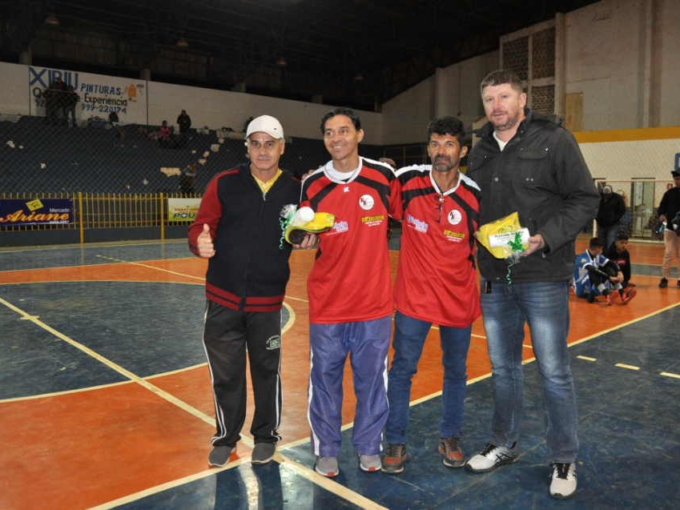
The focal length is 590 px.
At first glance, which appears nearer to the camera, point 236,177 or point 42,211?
point 236,177

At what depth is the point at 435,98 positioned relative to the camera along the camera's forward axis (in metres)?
32.3

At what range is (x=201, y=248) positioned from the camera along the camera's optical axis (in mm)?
3347

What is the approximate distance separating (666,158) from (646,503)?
19.9 meters

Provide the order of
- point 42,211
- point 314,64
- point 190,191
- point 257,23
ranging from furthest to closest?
1. point 314,64
2. point 257,23
3. point 190,191
4. point 42,211

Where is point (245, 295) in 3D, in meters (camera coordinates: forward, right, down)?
(3.49, -0.56, 0.24)

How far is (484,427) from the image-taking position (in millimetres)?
4089

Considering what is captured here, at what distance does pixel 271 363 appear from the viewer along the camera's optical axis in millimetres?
3641

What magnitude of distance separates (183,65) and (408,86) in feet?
41.7

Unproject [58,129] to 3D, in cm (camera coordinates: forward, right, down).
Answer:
(2291, -1081, -484)

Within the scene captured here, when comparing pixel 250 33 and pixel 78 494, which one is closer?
pixel 78 494

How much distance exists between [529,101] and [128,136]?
1760cm

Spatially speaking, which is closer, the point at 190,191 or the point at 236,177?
the point at 236,177

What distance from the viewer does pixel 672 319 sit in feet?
25.0

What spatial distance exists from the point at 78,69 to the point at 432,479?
28.9m

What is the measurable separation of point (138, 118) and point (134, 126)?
0.56m

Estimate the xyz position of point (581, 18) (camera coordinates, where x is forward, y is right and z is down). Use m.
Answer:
(24.28, 10.09, -9.89)

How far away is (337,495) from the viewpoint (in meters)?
3.13

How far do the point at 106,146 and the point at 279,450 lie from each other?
22725 millimetres

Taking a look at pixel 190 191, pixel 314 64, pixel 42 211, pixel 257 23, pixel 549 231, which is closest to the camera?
pixel 549 231

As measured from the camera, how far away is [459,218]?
11.0 feet

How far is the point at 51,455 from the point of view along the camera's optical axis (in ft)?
11.9

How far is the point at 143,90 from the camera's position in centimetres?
2524
